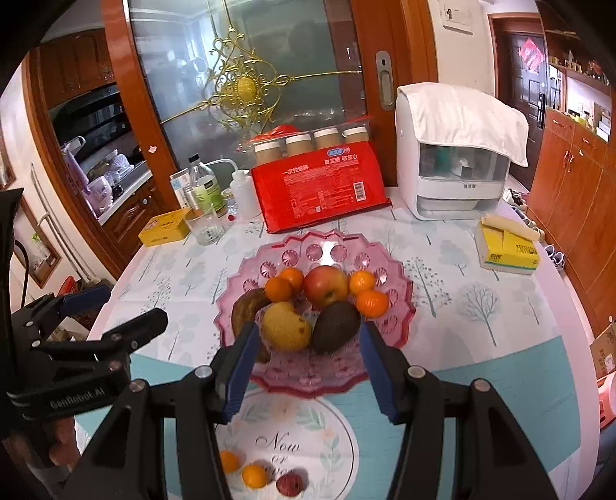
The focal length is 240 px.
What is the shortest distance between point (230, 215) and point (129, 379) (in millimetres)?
582

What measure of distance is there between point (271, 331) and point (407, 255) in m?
0.287

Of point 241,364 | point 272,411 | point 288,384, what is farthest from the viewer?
point 272,411

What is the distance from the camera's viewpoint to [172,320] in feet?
1.323

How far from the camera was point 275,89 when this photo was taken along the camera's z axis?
473mm

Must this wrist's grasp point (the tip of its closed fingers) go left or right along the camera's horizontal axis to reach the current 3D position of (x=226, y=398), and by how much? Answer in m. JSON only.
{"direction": "left", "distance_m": 0.030}

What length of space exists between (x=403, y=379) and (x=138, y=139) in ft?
2.882

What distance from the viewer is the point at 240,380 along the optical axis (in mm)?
85

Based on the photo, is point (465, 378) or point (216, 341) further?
point (216, 341)

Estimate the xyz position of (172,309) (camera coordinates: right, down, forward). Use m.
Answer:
(-0.284, 0.092, 0.424)

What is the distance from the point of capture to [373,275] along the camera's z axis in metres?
0.331

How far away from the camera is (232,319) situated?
11.71 inches

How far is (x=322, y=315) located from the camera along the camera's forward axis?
1.002 ft

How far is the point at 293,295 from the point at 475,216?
46.5 centimetres

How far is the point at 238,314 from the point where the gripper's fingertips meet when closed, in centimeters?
19.6

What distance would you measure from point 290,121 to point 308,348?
0.549 meters

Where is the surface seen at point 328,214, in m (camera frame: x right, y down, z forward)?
(0.044, -0.108, 0.502)

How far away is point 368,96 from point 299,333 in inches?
21.72

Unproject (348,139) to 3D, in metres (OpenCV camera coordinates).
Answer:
(0.086, -0.273, 0.456)

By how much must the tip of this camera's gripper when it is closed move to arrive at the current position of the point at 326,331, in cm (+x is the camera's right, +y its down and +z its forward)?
(2.1, 4.9, 16.2)

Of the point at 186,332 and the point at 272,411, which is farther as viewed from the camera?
the point at 186,332

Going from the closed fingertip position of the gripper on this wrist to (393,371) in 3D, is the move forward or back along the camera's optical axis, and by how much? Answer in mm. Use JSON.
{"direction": "back", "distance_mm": 49}

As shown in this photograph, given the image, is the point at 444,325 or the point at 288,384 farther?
the point at 444,325

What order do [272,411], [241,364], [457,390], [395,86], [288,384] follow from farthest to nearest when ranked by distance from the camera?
[395,86], [272,411], [288,384], [241,364], [457,390]

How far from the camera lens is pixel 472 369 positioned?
25.0 centimetres

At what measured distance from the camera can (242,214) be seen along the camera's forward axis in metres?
0.598

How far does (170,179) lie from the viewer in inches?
25.88
